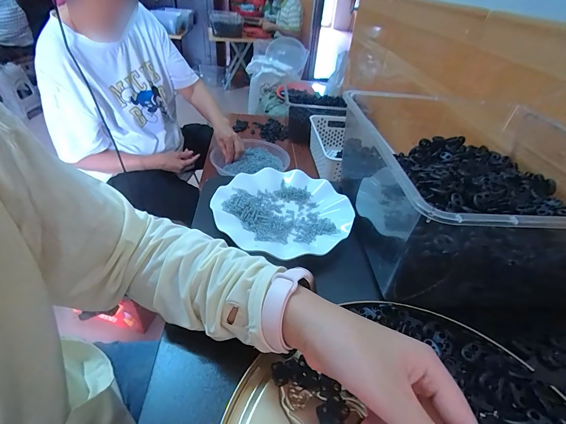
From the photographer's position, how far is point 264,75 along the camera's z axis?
5.599 ft

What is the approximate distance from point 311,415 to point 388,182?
0.335 meters

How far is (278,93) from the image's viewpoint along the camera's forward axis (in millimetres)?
1593

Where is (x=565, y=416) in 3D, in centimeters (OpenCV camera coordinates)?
(22.6, 16.4, 24.2)

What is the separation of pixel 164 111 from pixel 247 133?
0.305 m

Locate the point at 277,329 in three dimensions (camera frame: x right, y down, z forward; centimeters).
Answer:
(-0.4, 8.6, 22.2)

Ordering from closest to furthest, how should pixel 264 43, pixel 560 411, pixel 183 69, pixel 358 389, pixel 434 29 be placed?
pixel 358 389, pixel 560 411, pixel 434 29, pixel 183 69, pixel 264 43

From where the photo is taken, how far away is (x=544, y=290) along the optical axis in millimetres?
326

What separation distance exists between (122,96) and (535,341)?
1.043 metres

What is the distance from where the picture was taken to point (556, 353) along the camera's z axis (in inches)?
11.65

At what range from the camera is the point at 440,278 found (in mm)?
292

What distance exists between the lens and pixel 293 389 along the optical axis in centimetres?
25.1

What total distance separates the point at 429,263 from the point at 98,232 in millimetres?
288

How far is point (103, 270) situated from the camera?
0.268 m

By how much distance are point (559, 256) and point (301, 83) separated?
143.9cm

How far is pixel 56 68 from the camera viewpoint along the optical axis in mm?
790

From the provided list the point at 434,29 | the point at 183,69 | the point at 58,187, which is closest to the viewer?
the point at 58,187

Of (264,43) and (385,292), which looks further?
(264,43)

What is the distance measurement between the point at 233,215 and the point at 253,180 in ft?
0.286

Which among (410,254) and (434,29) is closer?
(410,254)

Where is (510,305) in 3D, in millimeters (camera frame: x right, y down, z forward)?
(254, 105, 338)

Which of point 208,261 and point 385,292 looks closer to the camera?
point 208,261

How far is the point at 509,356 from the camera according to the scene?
27.7cm
